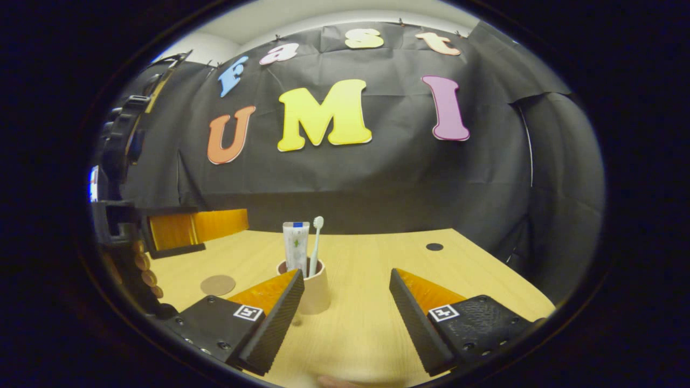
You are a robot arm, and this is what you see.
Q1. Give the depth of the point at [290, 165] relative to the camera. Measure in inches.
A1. The camera is 23.1 inches from the point at [290, 165].

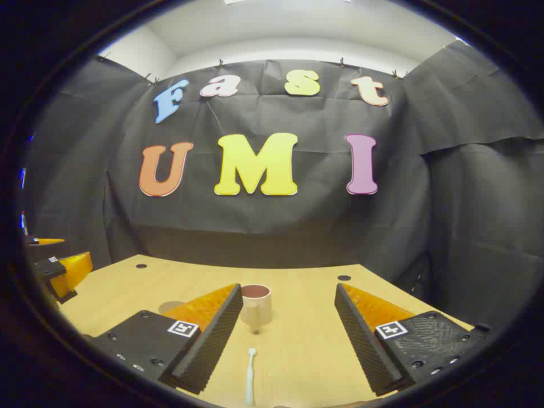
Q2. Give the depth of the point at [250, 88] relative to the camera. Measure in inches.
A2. The camera is 31.1 inches from the point at [250, 88].

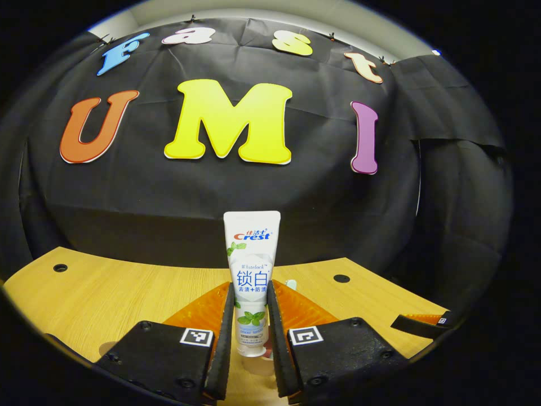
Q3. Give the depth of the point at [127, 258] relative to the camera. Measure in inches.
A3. The camera is 14.4 inches from the point at [127, 258].

